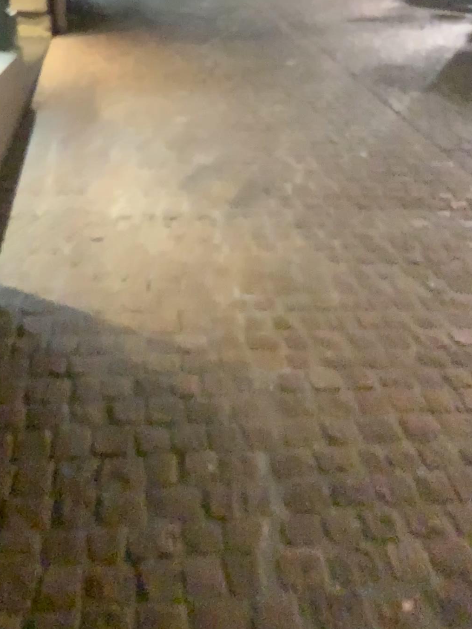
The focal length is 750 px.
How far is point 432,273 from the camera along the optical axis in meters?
2.84

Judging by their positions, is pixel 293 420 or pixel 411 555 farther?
pixel 293 420

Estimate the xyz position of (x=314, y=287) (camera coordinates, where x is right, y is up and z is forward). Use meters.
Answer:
(0.28, 0.10, 2.68)

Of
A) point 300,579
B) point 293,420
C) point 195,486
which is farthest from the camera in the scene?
point 293,420

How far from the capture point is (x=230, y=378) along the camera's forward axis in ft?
7.20

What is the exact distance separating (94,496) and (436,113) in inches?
148

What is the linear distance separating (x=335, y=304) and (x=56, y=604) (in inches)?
55.5

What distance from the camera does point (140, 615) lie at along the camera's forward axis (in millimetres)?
1510

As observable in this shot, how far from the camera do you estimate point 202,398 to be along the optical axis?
2.10 metres

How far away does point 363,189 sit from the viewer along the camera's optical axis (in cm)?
350

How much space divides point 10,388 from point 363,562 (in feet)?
3.36

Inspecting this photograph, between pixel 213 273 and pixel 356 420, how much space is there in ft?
2.85

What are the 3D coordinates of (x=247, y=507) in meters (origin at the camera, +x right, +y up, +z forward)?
(0.03, -0.44, 1.78)

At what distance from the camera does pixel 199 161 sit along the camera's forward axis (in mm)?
3646

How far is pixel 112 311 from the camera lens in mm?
2435

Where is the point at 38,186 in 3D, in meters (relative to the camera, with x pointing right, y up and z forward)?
(-0.86, 0.56, 3.23)

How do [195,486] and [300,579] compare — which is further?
[195,486]

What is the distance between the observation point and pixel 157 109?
430cm

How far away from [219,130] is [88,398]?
7.83 ft

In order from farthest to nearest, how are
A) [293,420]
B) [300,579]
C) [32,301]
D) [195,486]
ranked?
[32,301]
[293,420]
[195,486]
[300,579]

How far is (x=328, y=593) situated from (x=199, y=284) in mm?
1278

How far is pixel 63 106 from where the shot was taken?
4227mm
